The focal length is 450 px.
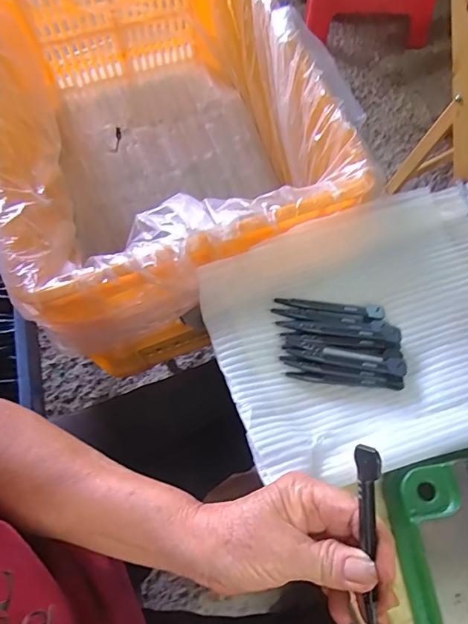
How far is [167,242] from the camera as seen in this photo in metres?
0.401

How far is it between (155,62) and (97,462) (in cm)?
65.3

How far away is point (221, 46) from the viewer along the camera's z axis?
666 mm

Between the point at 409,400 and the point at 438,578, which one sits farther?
the point at 409,400

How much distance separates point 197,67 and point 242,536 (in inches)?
28.35

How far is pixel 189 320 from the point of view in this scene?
44.3cm

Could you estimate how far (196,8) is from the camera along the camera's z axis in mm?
694

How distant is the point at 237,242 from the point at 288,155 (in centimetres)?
18.7

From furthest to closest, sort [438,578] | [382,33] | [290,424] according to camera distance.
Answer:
[382,33] → [290,424] → [438,578]

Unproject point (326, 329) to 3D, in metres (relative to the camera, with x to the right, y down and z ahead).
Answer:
(0.079, 0.016, 0.381)

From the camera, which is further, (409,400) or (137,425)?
(137,425)

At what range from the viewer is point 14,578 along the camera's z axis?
0.240m

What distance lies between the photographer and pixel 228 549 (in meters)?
0.237

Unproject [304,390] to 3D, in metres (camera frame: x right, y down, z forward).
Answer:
(0.060, 0.066, 0.372)

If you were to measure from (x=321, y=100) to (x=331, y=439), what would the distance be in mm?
334

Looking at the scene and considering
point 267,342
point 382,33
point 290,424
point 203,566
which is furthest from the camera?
point 382,33

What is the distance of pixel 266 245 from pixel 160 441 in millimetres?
217

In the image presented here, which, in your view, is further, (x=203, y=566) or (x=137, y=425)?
(x=137, y=425)

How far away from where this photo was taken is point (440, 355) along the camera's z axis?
15.06 inches

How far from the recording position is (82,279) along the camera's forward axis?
0.391 metres

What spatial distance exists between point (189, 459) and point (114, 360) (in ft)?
0.728

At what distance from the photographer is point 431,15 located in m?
1.180

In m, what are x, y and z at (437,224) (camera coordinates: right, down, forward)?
(0.199, -0.084, 0.436)
